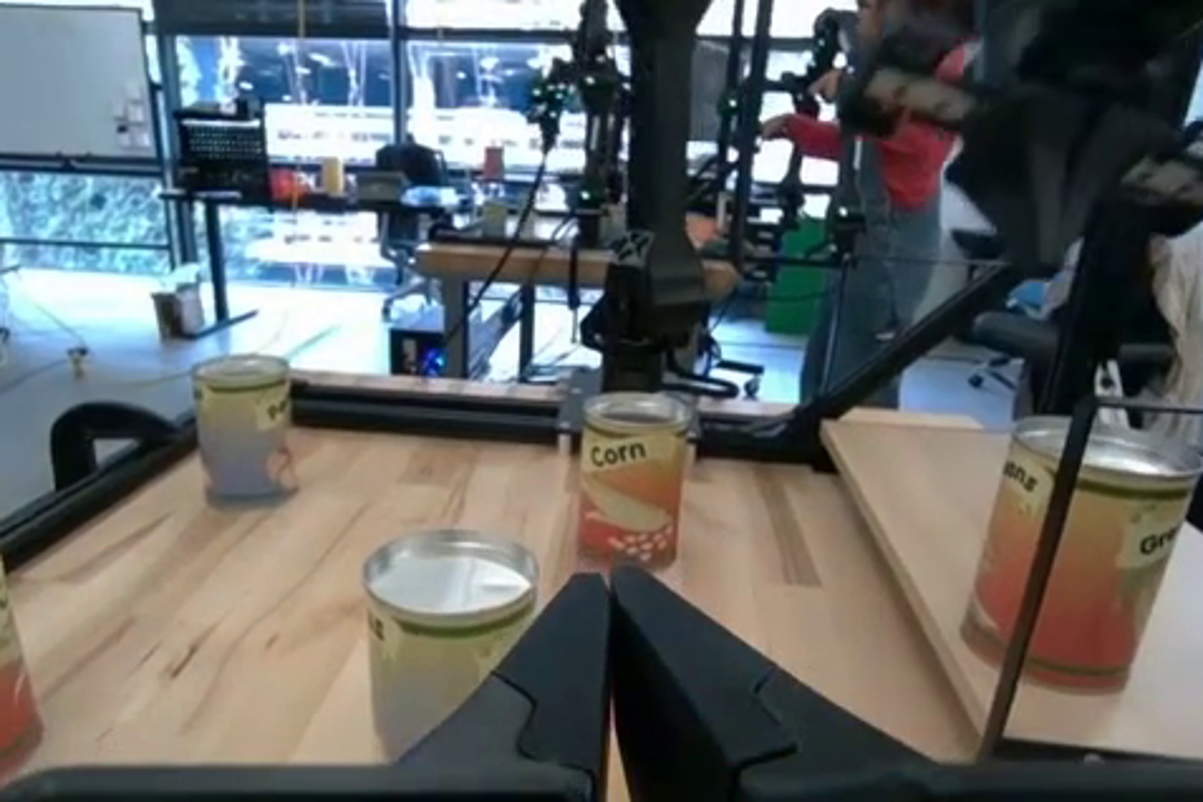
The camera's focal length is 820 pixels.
Q1. Which direction, right or left, must x grow across the image so that the mid-table can at [450, 581] gets a larger x than the silver-topped can at [243, 382]?
A) right
B) left
A1. A)

Q2. If I put my fingers on the left side of the silver-topped can at [243, 382], from the camera's view, are they between the silver-topped can at [243, 382] and the mid-table can at [450, 581]?
A) yes
B) no
A2. B)

